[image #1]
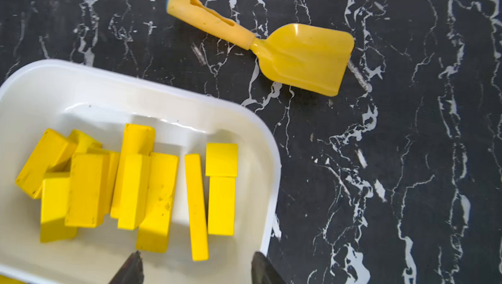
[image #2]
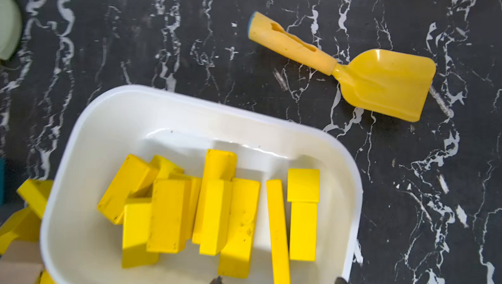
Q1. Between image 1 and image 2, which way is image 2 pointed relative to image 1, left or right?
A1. left

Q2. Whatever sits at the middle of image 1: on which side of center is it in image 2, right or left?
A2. right

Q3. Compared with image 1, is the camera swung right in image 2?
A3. no

